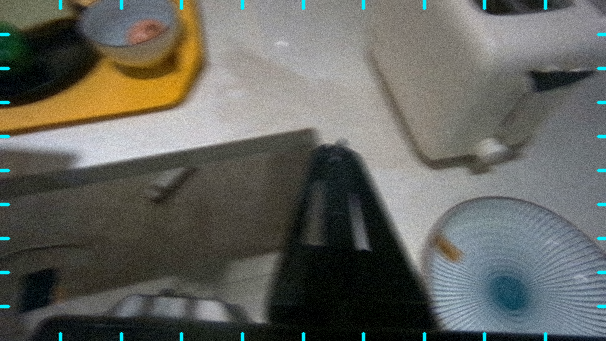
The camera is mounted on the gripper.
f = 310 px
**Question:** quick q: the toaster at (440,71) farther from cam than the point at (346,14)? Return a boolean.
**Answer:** false

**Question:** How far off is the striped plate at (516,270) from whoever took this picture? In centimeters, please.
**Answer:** 31.2 centimeters

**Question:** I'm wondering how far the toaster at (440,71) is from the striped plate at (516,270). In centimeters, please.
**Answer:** 21.7 centimeters

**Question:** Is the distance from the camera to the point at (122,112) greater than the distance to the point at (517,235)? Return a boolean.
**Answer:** true

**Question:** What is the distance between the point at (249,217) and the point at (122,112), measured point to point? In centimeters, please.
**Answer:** 87.4 centimeters

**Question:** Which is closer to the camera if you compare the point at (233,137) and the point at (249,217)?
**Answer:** the point at (233,137)

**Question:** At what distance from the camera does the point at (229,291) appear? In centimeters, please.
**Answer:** 108.1 centimeters

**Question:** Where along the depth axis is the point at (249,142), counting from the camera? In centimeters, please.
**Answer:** 38.4 centimeters

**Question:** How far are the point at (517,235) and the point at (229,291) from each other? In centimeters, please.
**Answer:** 97.2 centimeters

